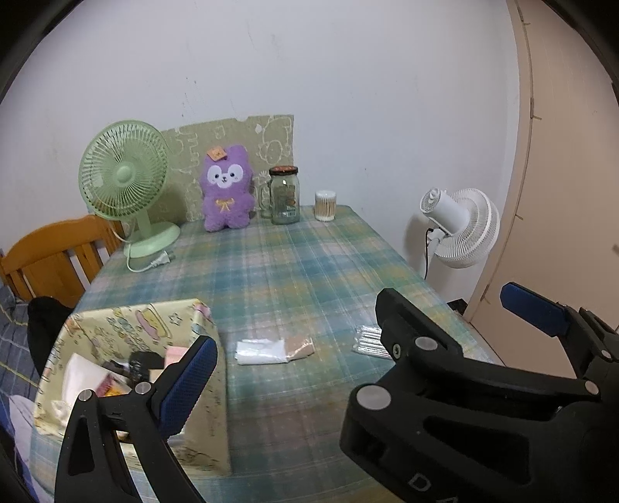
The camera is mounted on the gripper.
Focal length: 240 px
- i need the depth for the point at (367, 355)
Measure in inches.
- Roughly 11.0 in from the viewpoint.
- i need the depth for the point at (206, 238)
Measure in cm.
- Depth: 53.5 cm.
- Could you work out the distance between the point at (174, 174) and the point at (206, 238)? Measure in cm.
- About 22.9 cm.
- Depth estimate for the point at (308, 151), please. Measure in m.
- Close to 0.618 m.
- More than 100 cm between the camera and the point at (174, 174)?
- No.
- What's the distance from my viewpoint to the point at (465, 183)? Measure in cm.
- About 80.3 cm.
